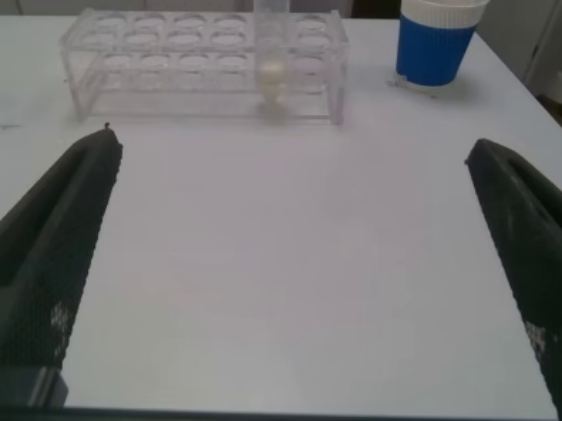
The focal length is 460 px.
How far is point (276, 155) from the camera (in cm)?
37.7
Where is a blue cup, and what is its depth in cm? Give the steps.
Location: (444, 2)
Edges: (400, 30), (471, 35)
Span in the image = sqrt((471 - 400)**2 + (35 - 30)**2) = 71 px
Real span ~ 6.3 cm
Depth = focal length * real span / span in the image = 460 * 6.3 / 71 = 40.8 cm
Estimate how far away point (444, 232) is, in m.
0.314
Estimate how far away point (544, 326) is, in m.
0.088
